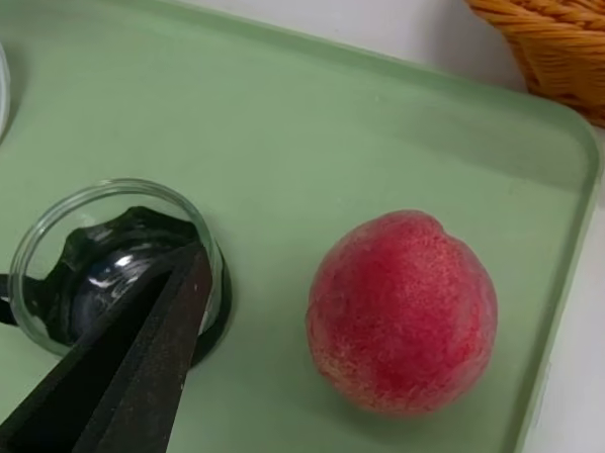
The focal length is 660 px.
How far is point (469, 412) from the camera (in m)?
0.269
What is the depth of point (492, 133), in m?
0.330
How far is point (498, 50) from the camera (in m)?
0.359
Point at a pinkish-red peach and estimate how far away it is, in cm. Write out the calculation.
Location: (403, 290)
Opposite edges: (332, 248), (471, 386)
Apparent size = √((471 - 332)² + (386 - 248)²) = 196 px
True size ≈ 7.0 cm
Distance = focal length · true size / apparent size = 660 · 7.0 / 196 = 23.6 cm
